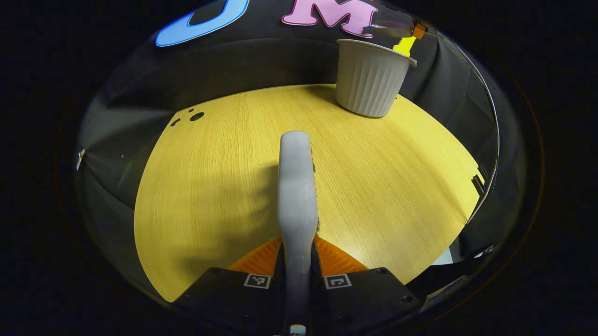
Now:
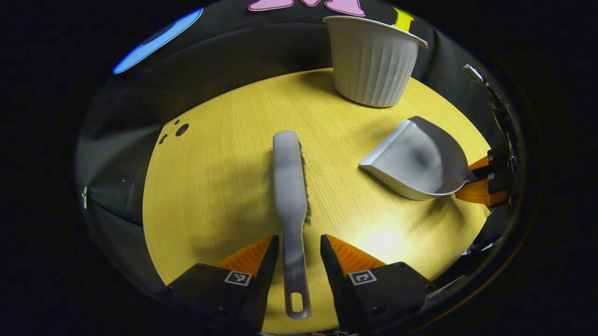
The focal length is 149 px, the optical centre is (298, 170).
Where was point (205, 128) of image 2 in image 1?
[221, 117]
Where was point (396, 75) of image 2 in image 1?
[386, 90]
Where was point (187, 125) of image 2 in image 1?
[202, 113]
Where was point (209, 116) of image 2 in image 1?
[225, 108]
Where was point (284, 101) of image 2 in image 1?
[292, 105]
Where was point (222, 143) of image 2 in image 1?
[238, 128]
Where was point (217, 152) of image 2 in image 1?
[233, 134]
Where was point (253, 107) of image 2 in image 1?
[266, 106]
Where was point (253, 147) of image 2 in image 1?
[265, 133]
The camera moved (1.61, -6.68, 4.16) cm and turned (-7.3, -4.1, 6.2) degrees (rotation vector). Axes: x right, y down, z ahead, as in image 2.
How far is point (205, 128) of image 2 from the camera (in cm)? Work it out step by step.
Match in image 1: (221, 117)
Lens distortion: too large to triangulate
Estimated depth ≈ 26.2 cm
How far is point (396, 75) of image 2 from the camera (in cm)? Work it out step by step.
Match in image 1: (386, 90)
Lens distortion: too large to triangulate
Estimated depth ≈ 16.1 cm
